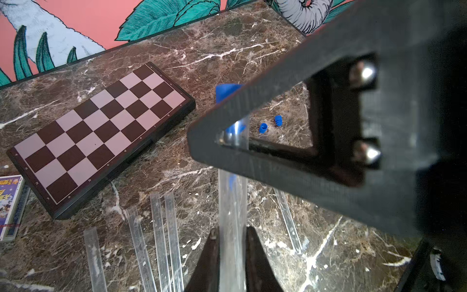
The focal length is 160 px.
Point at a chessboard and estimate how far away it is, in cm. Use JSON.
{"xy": [78, 152], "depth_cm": 27.2}
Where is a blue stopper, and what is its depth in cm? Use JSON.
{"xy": [263, 127], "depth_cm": 35.5}
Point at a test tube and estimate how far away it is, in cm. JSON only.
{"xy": [158, 224], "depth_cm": 26.7}
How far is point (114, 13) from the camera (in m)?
0.393
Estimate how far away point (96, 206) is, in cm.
26.9
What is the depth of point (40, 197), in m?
0.241
